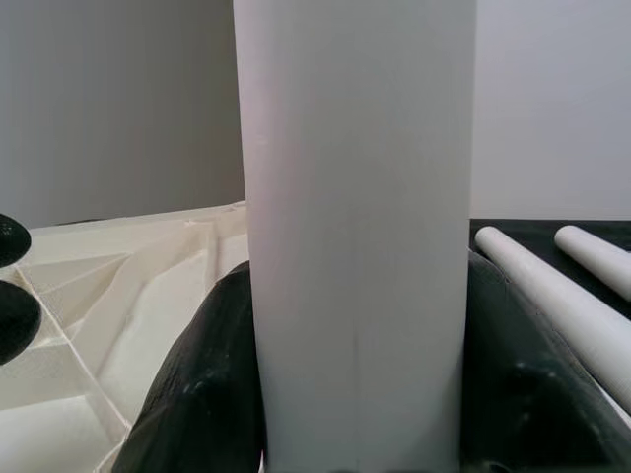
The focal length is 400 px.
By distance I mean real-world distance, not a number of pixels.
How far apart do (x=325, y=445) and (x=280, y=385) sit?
0.012 m

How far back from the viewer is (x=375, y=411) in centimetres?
5.9

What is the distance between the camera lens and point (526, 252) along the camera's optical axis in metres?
0.408

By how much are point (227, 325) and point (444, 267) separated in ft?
0.111

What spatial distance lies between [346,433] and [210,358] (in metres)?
0.024

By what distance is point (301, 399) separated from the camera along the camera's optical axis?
0.061 meters

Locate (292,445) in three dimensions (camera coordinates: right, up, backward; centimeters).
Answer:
(-0.4, -3.4, -6.3)

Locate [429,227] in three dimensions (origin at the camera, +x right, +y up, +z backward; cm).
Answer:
(1.6, 0.1, -5.7)

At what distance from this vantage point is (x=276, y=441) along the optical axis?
0.065 m

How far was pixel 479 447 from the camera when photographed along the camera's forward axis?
58mm

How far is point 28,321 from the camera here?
0.131m

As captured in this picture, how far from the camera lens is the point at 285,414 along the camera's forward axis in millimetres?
63

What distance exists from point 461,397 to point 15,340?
13.6cm

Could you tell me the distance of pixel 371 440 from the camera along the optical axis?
0.198ft

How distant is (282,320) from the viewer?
60mm

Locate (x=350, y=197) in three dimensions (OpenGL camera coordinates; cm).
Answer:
(0.5, 0.5, -5.6)
